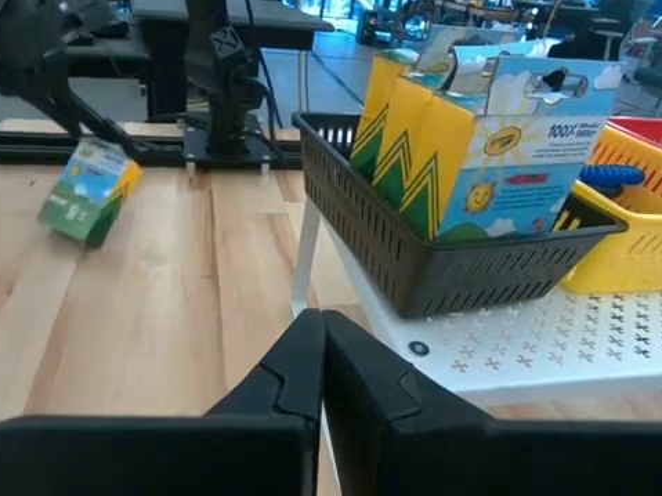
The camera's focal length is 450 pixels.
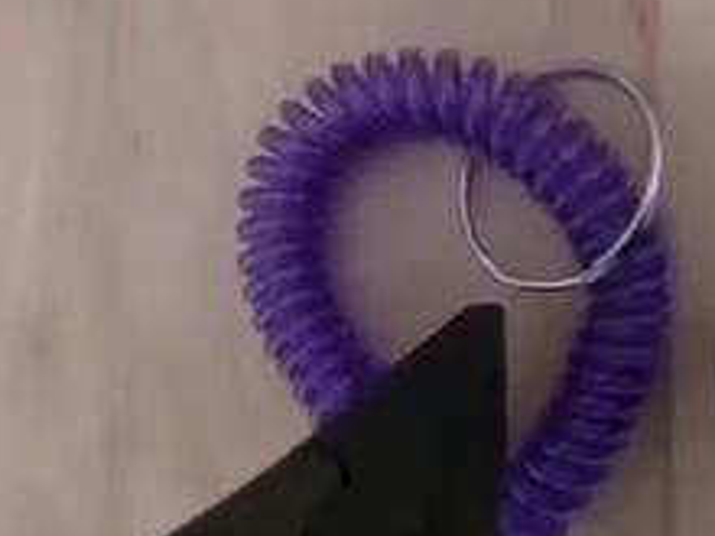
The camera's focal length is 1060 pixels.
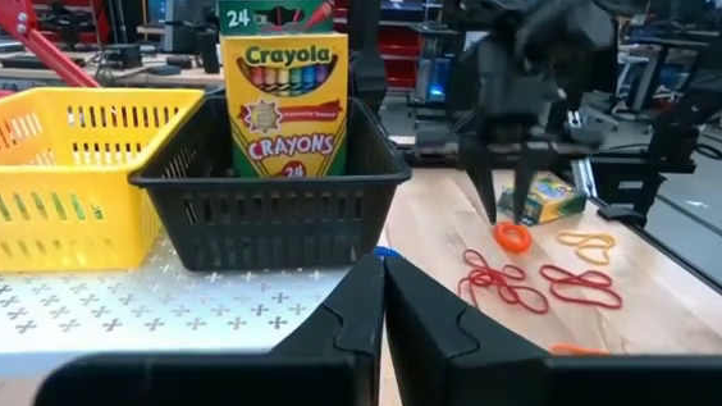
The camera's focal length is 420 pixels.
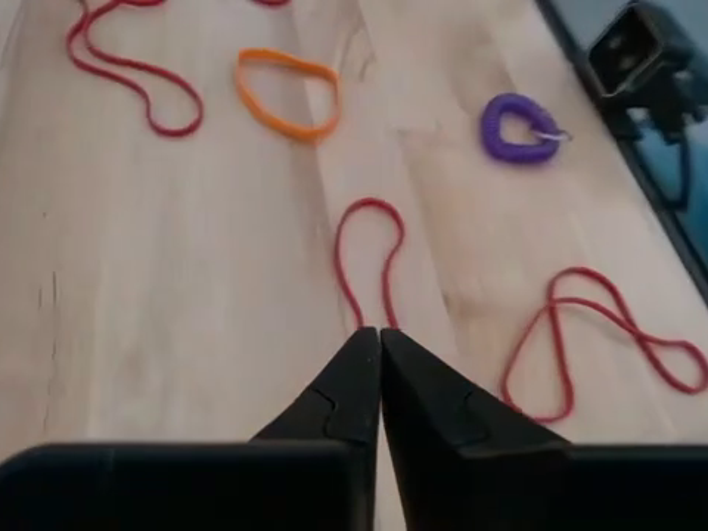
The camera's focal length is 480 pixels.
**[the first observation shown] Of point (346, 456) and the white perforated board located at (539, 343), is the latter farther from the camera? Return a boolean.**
True

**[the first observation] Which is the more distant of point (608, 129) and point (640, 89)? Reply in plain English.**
Checking point (608, 129) against point (640, 89), the farther from the camera turns out to be point (640, 89).

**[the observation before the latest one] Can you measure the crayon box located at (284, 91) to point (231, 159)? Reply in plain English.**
Measured in 3D, the distance from the crayon box located at (284, 91) to point (231, 159) is 0.079 m.

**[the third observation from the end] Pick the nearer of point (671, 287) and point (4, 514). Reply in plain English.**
Of point (671, 287) and point (4, 514), the camera is closer to point (671, 287).

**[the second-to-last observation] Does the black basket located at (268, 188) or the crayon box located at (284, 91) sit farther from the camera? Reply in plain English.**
Looking at the black basket located at (268, 188) and the crayon box located at (284, 91), the one further back is the crayon box.

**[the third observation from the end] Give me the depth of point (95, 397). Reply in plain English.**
Relative to the camera, point (95, 397) sits at a depth of 0.131 m.

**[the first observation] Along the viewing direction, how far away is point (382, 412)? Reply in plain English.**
The z-distance from the camera to point (382, 412) is 0.062 m.

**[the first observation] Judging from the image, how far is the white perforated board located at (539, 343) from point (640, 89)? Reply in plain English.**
Straight-line distance, the white perforated board located at (539, 343) to point (640, 89): 5.276 m.

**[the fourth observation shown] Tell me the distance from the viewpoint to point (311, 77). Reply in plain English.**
The distance between the lens and point (311, 77) is 0.260 m.

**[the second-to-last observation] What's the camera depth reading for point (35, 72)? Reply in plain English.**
Seen from the camera, point (35, 72) lies at a depth of 1.761 m.

